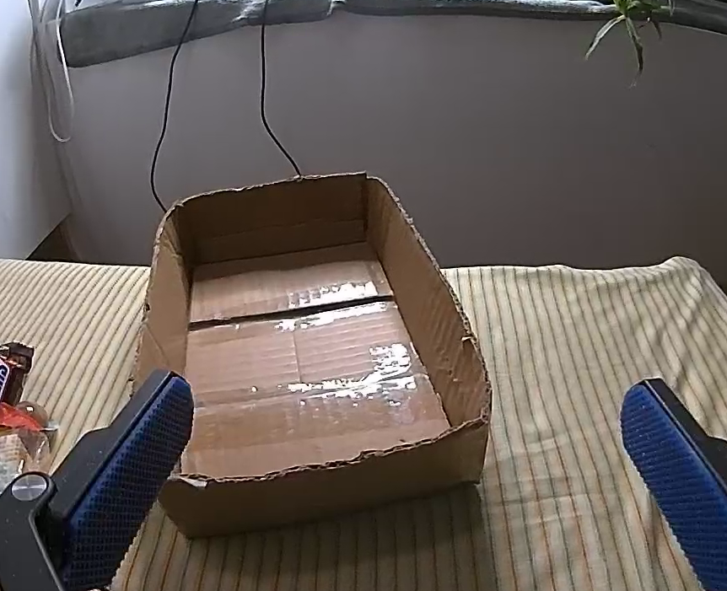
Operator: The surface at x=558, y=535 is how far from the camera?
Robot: The surface at x=558, y=535 appears at a camera distance of 0.232 m.
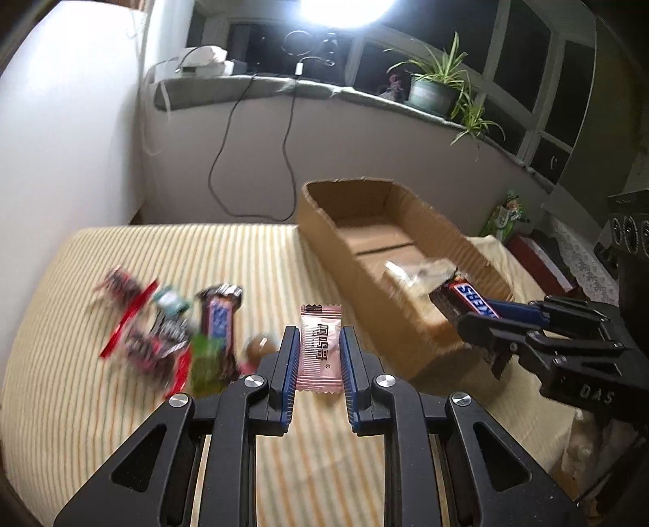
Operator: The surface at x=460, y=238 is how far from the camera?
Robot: The surface at x=460, y=238 appears at a camera distance of 0.292 m.
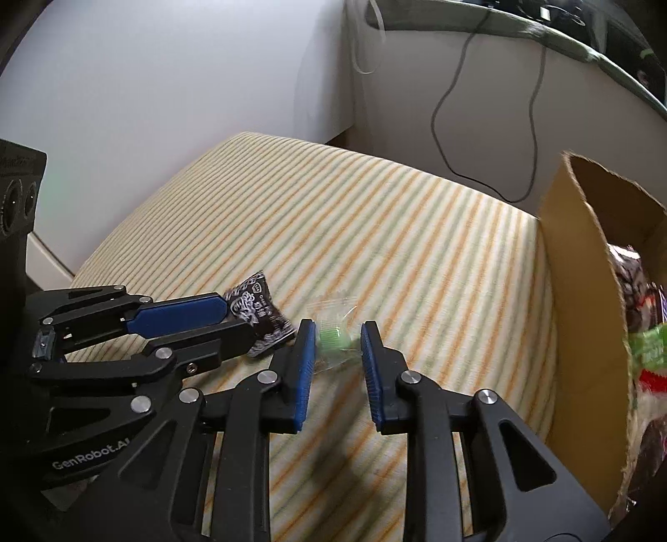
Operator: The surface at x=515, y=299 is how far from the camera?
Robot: The surface at x=515, y=299 appears at a camera distance of 0.124 m.
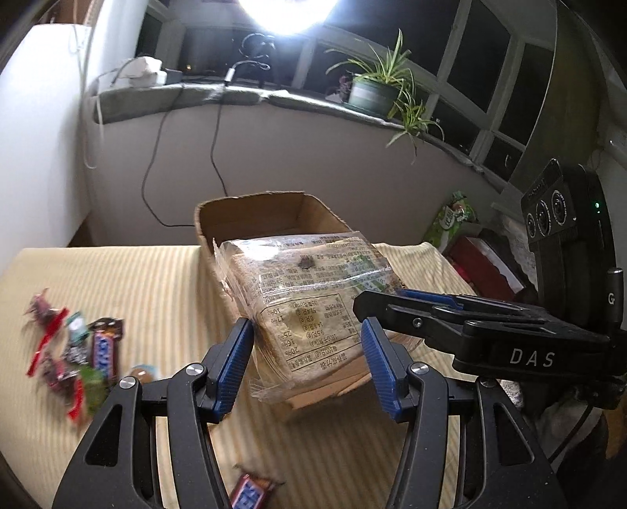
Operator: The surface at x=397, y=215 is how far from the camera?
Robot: The surface at x=397, y=215 appears at a camera distance of 0.794 m.
